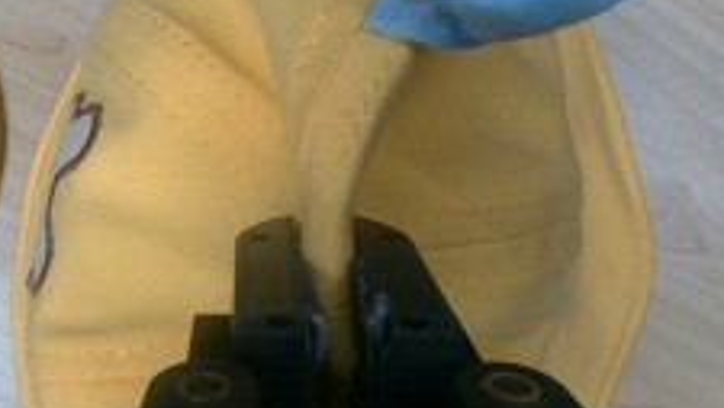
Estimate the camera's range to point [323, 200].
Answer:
0.099 m
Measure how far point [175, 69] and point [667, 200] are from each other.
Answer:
0.222 m
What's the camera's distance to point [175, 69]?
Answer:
0.134 m
